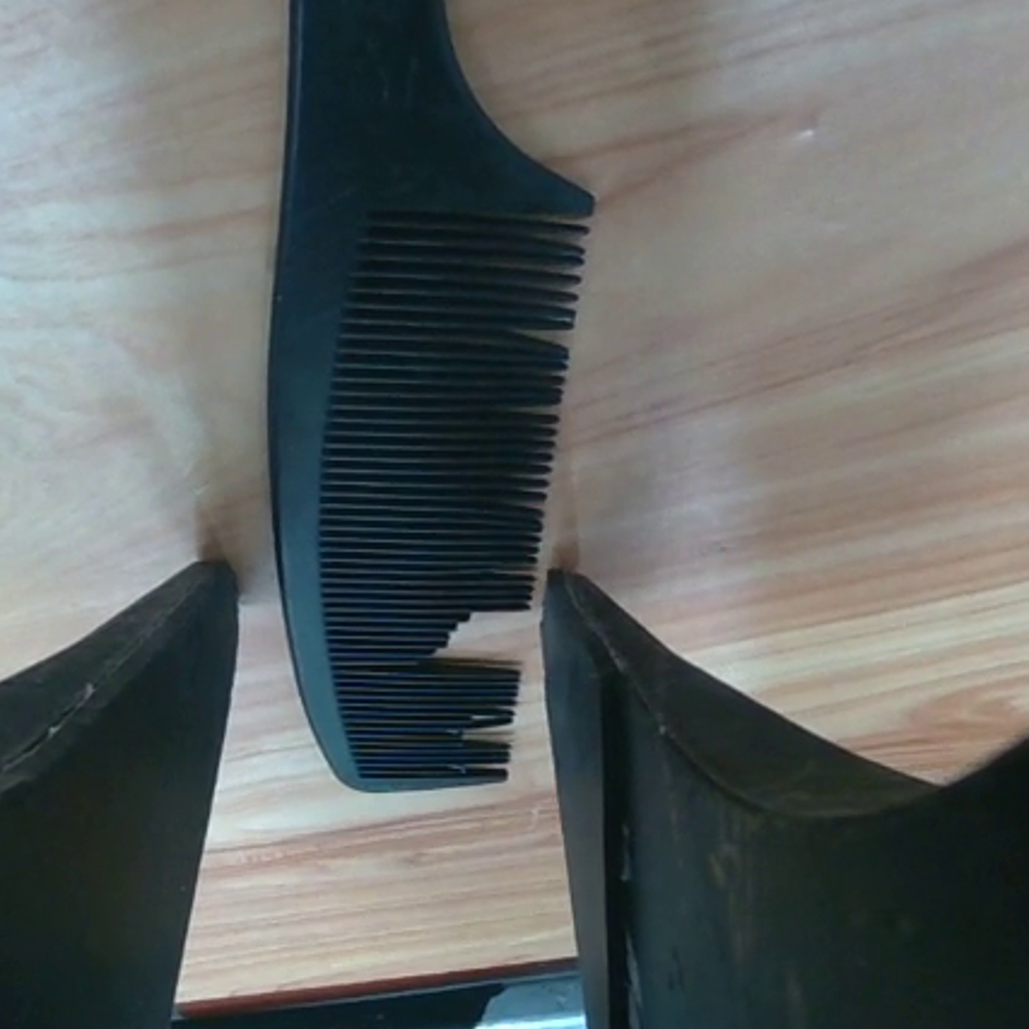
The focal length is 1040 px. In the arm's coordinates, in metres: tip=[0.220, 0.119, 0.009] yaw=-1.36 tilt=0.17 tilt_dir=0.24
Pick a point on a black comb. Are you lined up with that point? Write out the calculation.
Black comb: at (425, 278)
Going straight down, the gripper lands at: (384, 583)
Error right in the picture ≈ 0.007 m
Error up in the picture ≈ 0.052 m
Picture right, in the arm's axes = (cos(yaw), sin(yaw)) = (cos(-1.36), sin(-1.36)) = (0.209, -0.978)
Picture up, in the arm's axes = (-sin(yaw), cos(yaw)) = (0.978, 0.209)
Move = error right × picture right + error up × picture up = 0.007 × (0.209, -0.978) + 0.052 × (0.978, 0.209) = (0.052, 0.004) m
New position = tip + move = (0.220, 0.119) + (0.052, 0.004) = (0.272, 0.123) m
Distance to move = √(0.052² + 0.004²) = 0.052 m
Lined up (within 0.02 m)? 0.052 ≥ 0.02, so no
